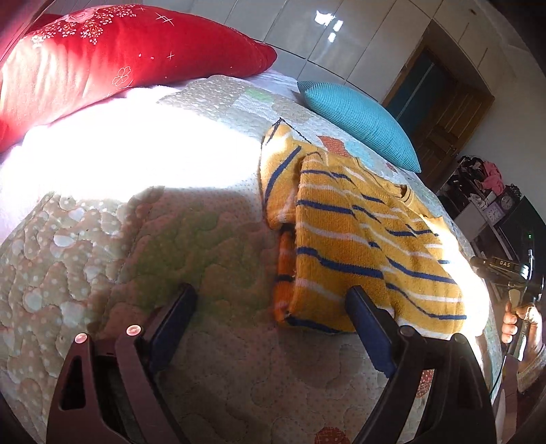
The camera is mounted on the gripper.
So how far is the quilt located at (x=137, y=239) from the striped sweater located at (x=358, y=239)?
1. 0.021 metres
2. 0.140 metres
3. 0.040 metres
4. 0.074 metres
2.

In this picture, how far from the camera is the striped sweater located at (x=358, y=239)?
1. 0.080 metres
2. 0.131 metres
2.

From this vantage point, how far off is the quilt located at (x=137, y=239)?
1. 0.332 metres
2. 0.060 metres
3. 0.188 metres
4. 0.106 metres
4.

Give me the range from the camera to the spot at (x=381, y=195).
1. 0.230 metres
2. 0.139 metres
1.

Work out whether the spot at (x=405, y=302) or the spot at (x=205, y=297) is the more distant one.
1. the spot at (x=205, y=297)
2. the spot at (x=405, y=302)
2.

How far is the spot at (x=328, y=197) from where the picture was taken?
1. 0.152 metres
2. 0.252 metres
1.

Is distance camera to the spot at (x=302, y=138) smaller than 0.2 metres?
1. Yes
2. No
2.

